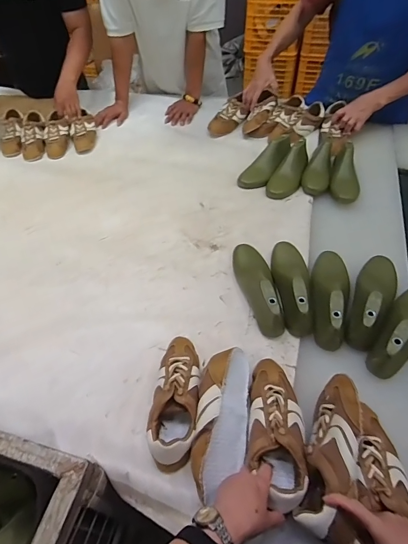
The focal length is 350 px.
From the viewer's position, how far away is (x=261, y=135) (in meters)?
1.249

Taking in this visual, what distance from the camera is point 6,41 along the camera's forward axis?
1352 millimetres

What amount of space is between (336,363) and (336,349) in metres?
0.027

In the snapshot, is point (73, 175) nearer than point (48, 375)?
No

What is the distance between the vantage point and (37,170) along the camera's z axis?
44.47 inches

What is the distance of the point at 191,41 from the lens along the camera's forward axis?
4.153 ft

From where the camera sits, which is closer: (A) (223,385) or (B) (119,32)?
(A) (223,385)

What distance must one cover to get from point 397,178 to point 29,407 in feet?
3.778

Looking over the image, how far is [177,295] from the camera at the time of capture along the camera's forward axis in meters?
0.807

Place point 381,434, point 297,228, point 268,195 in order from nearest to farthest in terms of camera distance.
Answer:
point 381,434 < point 297,228 < point 268,195

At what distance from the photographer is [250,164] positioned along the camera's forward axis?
1.103 metres

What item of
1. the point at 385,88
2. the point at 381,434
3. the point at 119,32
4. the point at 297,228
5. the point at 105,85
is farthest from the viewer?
the point at 105,85

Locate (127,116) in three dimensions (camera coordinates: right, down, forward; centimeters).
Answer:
(-31.2, -62.9, 139.4)

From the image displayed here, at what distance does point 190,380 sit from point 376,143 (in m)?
1.068

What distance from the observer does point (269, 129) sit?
47.87 inches

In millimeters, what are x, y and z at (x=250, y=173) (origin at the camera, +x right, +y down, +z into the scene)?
(138, -295, 1050)

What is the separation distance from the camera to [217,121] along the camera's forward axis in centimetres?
126.3

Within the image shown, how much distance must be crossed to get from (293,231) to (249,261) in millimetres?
178

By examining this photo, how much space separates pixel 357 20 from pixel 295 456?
123.6cm

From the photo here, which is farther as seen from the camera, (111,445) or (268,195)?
(268,195)

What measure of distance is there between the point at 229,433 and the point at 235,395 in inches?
2.42

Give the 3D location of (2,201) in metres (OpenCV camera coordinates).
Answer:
(-0.615, -0.215, 1.034)

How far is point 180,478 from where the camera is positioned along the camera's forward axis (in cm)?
57.5
